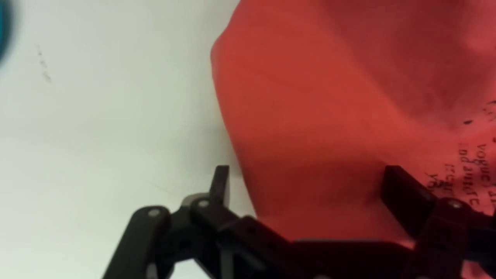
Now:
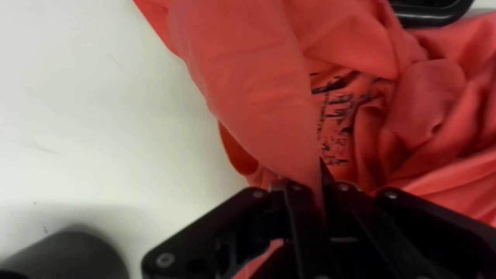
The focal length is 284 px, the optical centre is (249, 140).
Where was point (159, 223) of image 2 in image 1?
out of view
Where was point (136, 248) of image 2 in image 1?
out of view
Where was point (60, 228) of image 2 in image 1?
out of view
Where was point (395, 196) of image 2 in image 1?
on the gripper
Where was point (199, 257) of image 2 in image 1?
on the gripper
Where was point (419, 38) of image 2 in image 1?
out of view
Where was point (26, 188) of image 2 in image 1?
out of view
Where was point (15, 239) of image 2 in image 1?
out of view
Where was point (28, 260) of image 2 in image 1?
out of view
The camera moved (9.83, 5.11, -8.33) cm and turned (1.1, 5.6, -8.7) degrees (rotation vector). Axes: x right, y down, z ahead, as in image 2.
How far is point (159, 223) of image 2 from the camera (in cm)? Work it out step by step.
Same point in image 1: out of view, so can't triangulate
Depth ~ 27.8 cm
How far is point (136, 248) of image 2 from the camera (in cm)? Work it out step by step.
Same point in image 1: out of view, so can't triangulate
Depth ~ 28.0 cm
